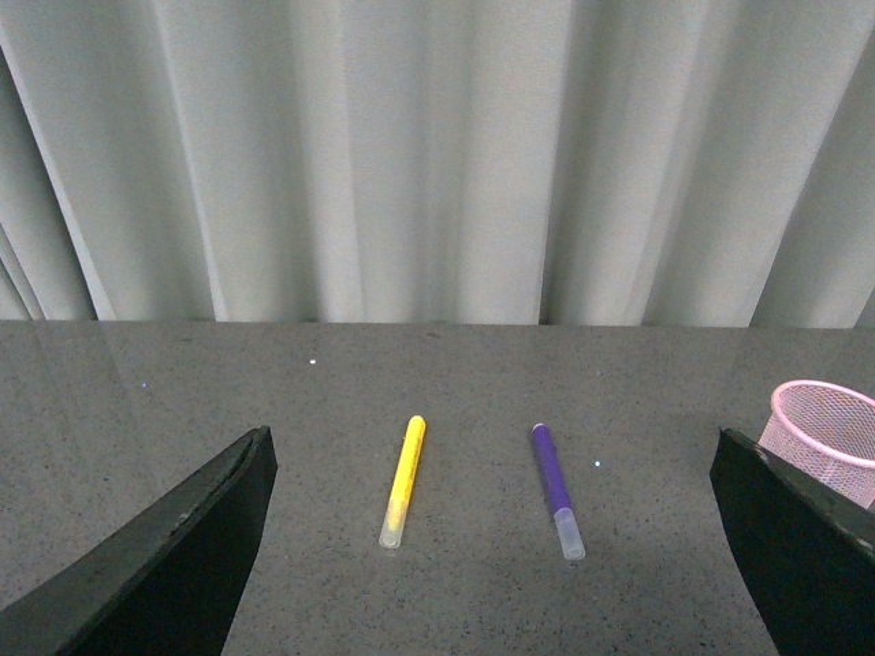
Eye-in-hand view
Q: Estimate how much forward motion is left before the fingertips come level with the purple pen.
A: 25.3 centimetres.
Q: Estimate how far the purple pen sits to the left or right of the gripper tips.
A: Right: 8.5 centimetres.
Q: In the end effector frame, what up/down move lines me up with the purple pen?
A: Down: 25.3 centimetres.
